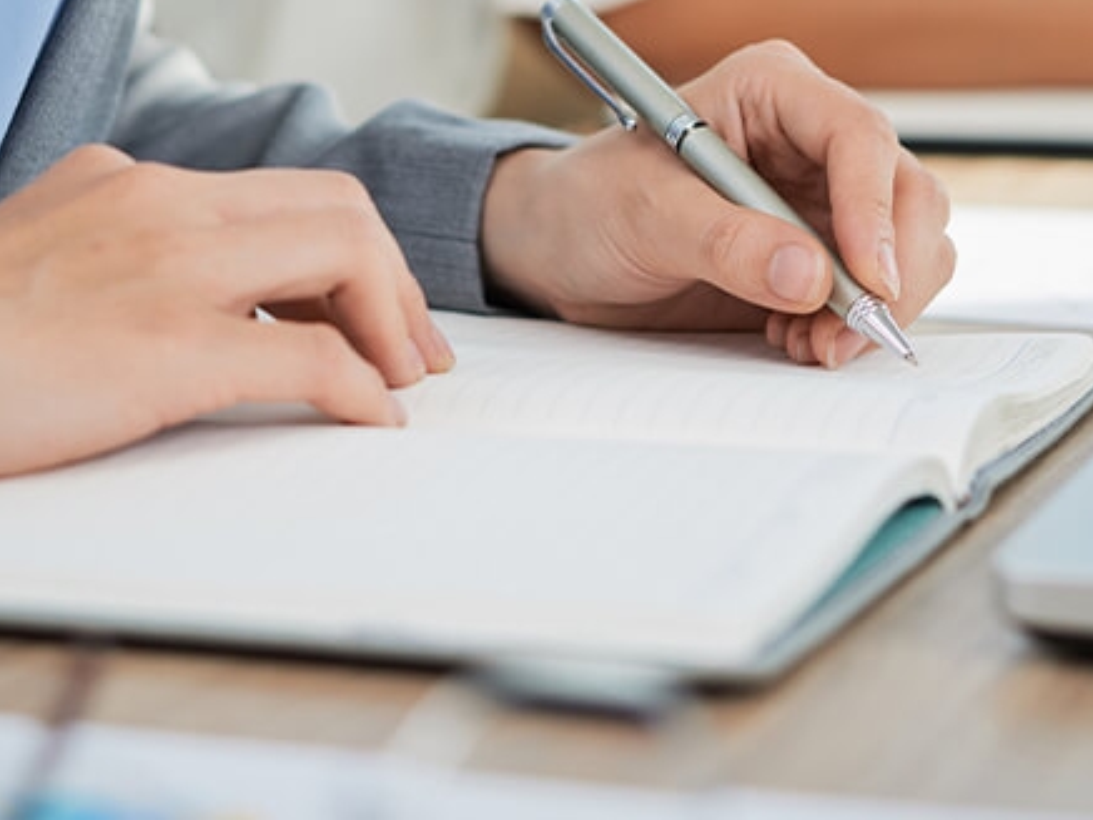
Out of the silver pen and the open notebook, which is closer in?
the open notebook
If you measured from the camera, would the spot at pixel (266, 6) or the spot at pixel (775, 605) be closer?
the spot at pixel (775, 605)
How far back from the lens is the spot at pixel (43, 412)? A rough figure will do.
38 inches
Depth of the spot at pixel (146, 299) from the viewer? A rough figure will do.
39 inches
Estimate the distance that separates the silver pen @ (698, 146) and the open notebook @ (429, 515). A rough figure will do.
8 inches
